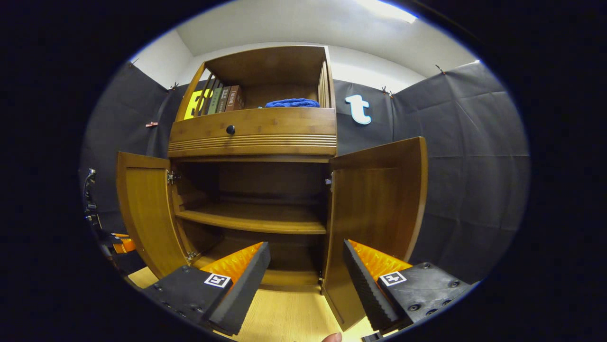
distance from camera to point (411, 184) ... 12.7 centimetres
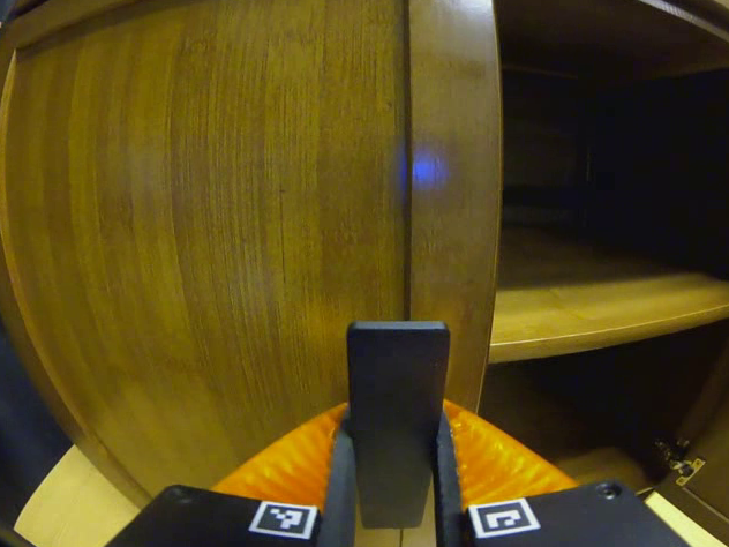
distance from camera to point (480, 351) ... 14.7 centimetres
